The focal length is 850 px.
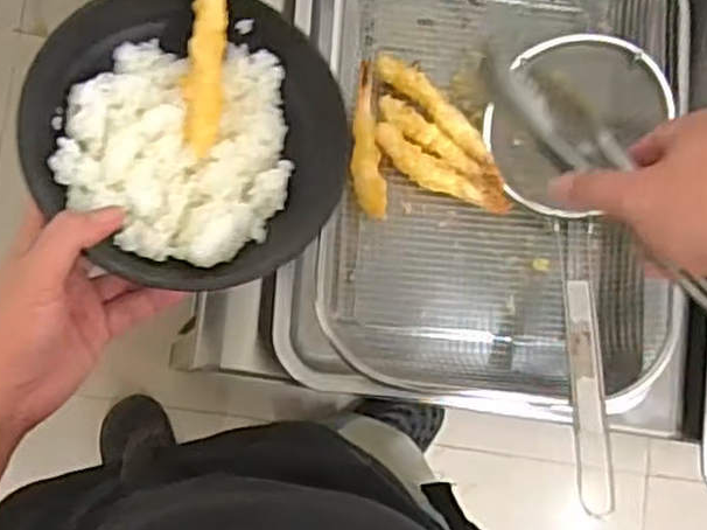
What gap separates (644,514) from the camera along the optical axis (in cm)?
145.2

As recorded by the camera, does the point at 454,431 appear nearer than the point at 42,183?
No

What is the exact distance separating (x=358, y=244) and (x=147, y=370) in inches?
29.70

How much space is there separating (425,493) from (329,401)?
2.516 feet

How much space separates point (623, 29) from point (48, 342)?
0.528 m

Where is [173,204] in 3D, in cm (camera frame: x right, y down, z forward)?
(-10.4, -3.4, 48.1)

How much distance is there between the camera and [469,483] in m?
1.452

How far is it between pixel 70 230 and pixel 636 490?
4.210ft

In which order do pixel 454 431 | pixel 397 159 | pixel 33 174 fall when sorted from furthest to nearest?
pixel 454 431
pixel 397 159
pixel 33 174

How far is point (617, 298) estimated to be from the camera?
0.681 m

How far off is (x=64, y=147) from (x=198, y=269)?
0.100 meters

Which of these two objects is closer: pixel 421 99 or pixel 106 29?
pixel 106 29

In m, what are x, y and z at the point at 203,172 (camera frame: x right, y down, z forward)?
(-0.088, -0.054, 0.493)

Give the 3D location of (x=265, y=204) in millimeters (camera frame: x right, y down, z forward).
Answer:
(-53, -35, 498)

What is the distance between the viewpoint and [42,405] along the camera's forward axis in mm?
438

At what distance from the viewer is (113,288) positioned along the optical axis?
48.1 cm

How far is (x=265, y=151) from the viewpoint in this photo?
0.498 metres

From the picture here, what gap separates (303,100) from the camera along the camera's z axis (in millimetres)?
502

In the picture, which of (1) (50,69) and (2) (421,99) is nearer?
(1) (50,69)

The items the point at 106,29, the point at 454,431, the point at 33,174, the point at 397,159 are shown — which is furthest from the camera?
the point at 454,431

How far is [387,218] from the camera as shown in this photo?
2.207 ft

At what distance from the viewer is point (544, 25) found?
0.733 meters

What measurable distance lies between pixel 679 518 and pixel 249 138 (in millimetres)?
1187
